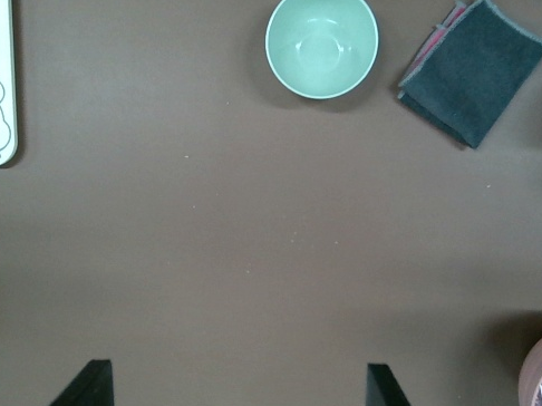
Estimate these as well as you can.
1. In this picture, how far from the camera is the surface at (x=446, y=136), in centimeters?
51.5
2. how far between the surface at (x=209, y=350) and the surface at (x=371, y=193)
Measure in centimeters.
29.3
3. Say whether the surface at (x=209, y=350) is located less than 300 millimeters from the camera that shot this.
no
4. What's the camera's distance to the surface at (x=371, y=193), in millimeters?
528
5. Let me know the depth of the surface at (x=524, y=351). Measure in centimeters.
53.5
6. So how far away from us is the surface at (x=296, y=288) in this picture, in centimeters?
54.6
